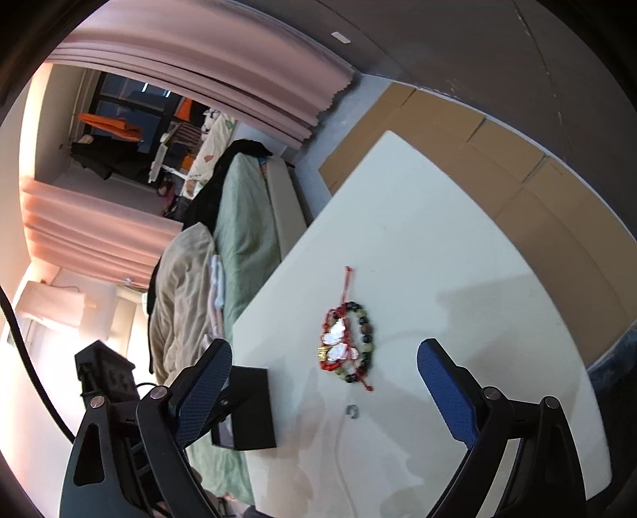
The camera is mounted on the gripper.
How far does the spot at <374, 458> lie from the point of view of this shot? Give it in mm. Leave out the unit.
154

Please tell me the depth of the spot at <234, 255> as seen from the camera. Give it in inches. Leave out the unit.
25.8

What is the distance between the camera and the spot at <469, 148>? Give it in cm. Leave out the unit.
58.3

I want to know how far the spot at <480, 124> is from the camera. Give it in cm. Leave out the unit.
55.6

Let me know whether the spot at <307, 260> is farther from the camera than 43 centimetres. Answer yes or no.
no

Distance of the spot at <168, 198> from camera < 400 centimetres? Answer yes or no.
yes

